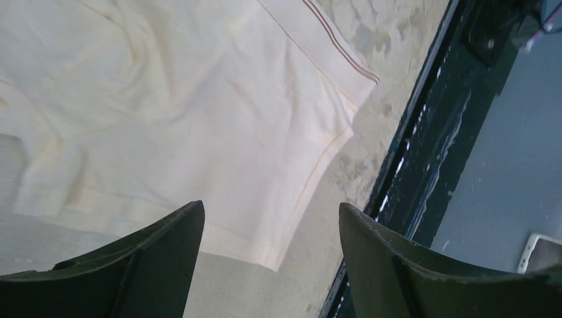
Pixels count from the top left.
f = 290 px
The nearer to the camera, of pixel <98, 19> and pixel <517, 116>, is pixel <98, 19>.
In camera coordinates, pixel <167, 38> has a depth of 18.9 centimetres.
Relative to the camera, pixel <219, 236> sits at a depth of 23.5 centimetres.
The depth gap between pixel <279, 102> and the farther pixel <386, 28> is 3.8 centimetres.
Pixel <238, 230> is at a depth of 24.3 centimetres.
